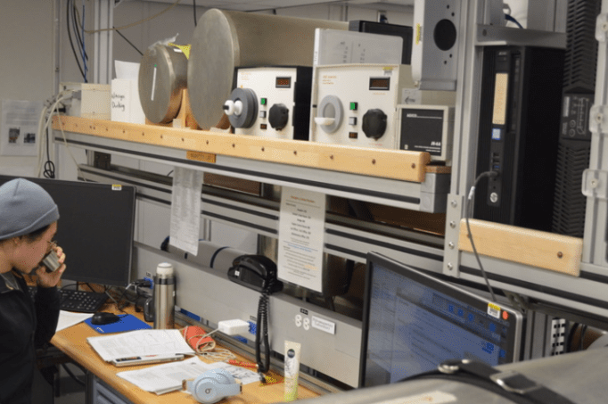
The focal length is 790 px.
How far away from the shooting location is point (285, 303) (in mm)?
2456

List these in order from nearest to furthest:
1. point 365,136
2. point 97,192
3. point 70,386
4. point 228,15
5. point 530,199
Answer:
point 530,199 < point 365,136 < point 228,15 < point 97,192 < point 70,386

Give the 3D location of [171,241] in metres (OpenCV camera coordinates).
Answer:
(-0.52, 0.16, 3.11)

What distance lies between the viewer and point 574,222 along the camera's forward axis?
1.53 m

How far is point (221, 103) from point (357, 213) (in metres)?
0.55

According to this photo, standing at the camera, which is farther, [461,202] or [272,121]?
[272,121]

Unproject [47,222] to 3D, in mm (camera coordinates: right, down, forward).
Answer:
(-768, 61, 2347)

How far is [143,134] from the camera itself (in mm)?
2830

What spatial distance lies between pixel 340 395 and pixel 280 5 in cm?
441

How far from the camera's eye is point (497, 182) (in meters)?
1.59

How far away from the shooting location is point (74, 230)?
3278 mm

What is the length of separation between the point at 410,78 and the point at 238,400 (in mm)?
1065

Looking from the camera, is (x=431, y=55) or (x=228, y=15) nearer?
(x=431, y=55)

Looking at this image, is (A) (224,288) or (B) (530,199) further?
(A) (224,288)

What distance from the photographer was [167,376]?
2.43 m

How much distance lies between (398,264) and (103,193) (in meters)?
1.81

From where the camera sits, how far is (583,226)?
1.52m

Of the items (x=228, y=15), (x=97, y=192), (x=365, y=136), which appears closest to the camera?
(x=365, y=136)

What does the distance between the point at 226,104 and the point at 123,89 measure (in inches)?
36.0

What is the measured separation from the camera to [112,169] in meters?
3.66

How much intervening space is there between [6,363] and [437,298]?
1.36m

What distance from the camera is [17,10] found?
4.52 metres

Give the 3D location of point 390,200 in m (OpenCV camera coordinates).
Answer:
(0.20, 0.00, 1.80)
